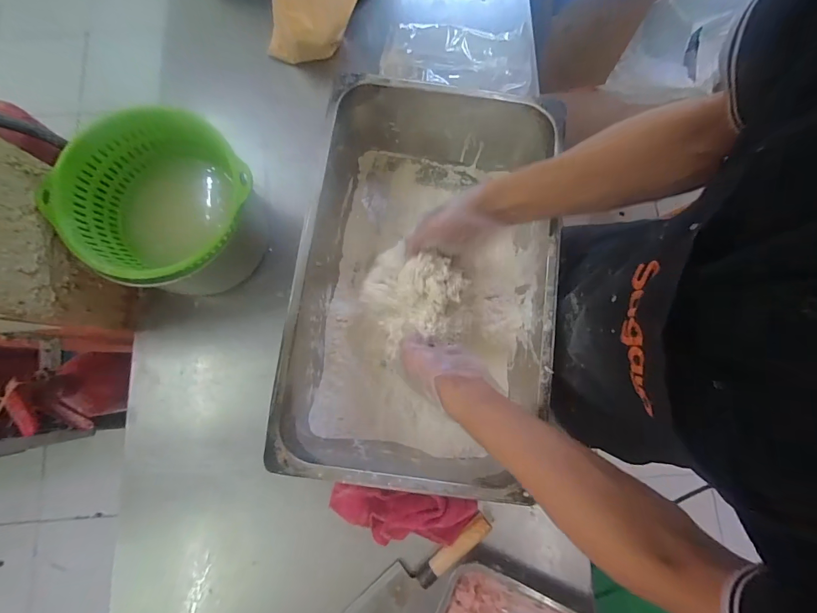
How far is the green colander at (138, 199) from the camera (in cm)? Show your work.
Opposite edges: (37, 204), (262, 204)
Real span ≈ 30.2 cm
Span in pixels = 262 - 37 = 225 px
Focal length ≈ 370 px
Distance = focal length · real span / span in pixels = 370 · 30.2 / 225 = 49.7 cm
